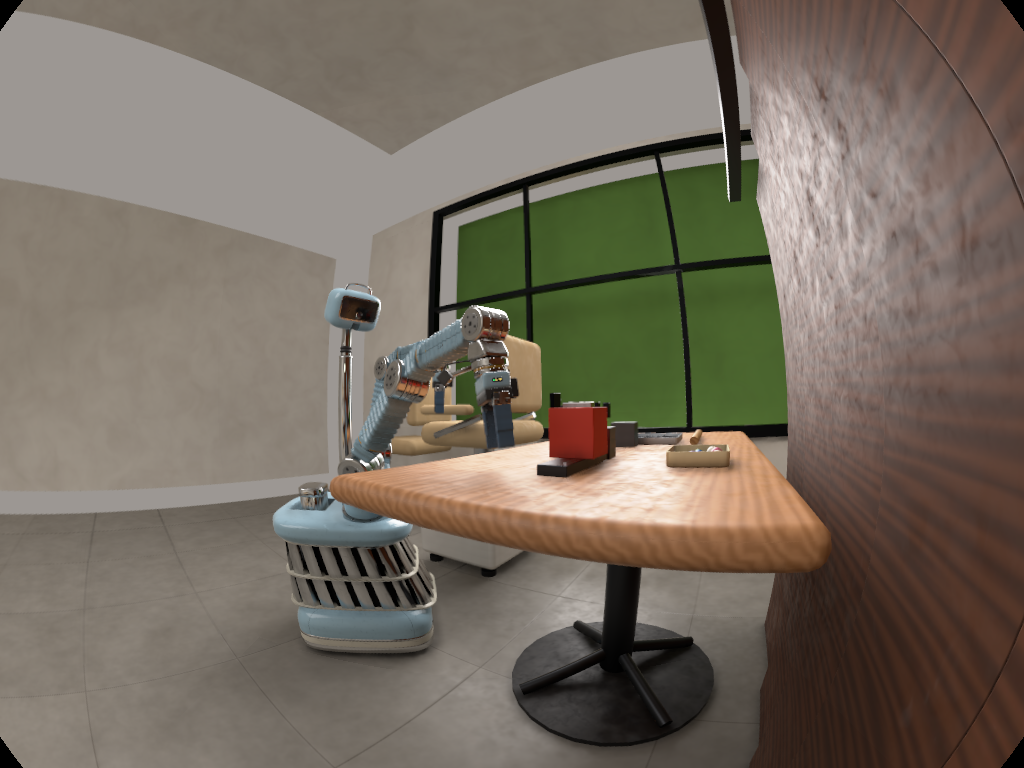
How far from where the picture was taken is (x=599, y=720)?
2.212 feet

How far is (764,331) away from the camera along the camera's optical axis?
7.616 feet

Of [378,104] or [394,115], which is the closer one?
[378,104]

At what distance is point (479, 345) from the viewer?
2.237ft

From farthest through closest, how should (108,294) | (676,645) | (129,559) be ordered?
1. (108,294)
2. (129,559)
3. (676,645)

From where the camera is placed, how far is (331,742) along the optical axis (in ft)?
1.805

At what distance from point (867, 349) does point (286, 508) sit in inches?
59.94

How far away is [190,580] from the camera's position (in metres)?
1.166

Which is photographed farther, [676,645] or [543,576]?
[543,576]

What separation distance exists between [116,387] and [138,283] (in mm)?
1098

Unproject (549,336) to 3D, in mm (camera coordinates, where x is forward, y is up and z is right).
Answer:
(3255, 416, 328)

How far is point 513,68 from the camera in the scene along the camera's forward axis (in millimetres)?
2993

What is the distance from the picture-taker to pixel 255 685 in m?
0.678

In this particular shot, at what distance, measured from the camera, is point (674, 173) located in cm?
268.5

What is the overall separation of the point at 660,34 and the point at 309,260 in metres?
4.990

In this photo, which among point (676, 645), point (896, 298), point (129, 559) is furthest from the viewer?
point (129, 559)

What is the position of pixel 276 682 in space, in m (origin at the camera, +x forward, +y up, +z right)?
(0.725, -0.916, -0.722)

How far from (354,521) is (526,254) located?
2545 mm

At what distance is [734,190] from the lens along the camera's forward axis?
3.571 ft

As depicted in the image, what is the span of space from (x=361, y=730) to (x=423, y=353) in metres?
1.012

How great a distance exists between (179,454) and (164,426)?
344 millimetres

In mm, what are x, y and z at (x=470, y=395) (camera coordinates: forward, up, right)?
(3669, -113, -408)

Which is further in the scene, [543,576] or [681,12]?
[681,12]
